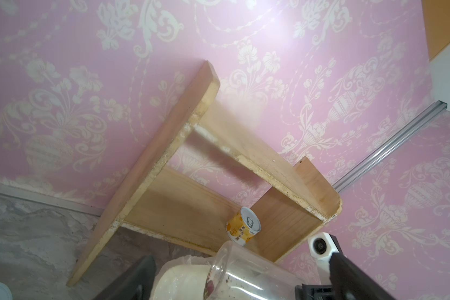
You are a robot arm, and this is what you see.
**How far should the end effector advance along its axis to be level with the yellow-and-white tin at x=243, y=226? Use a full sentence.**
To be level with the yellow-and-white tin, the gripper must still advance 11 in.

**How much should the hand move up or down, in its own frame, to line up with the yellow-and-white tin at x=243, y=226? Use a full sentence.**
For the arm to point straight at the yellow-and-white tin at x=243, y=226, its up/down shift in gripper coordinates is 10 in down.

